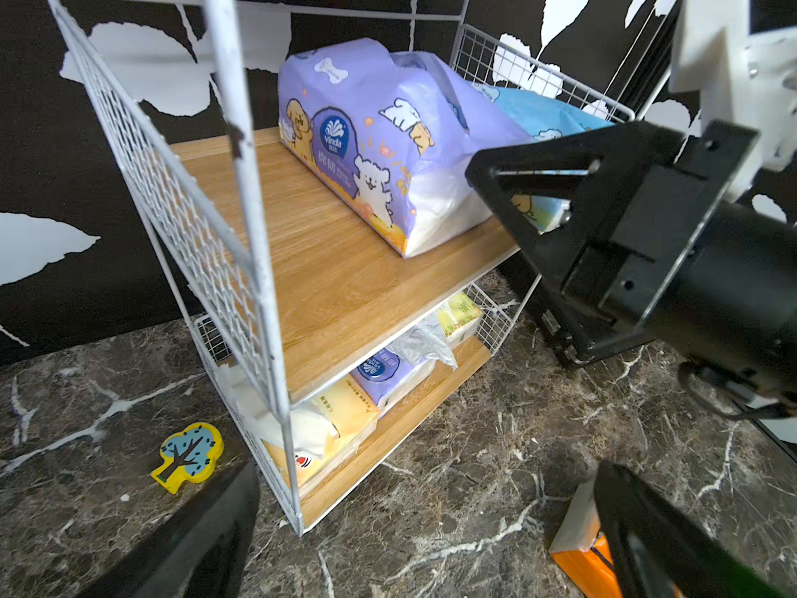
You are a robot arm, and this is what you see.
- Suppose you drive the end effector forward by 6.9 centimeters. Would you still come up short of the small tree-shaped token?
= Yes.
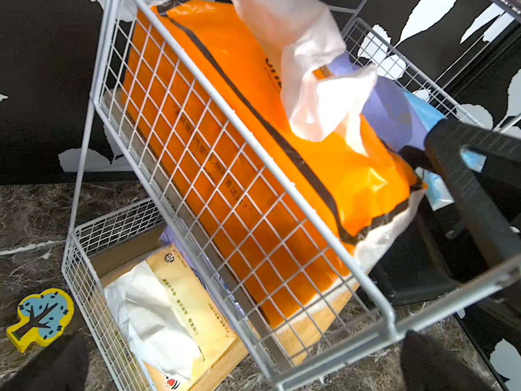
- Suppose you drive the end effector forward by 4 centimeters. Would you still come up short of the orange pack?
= Yes.
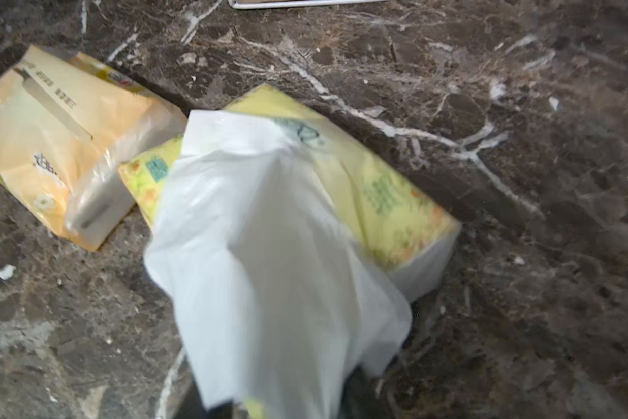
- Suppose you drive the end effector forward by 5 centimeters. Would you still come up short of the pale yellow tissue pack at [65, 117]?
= Yes.
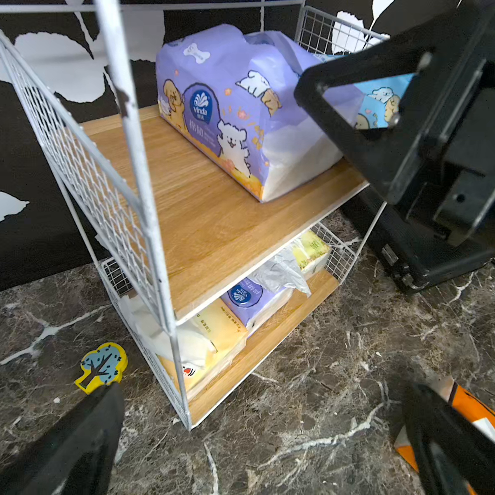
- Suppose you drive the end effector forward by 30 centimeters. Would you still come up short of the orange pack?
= No.
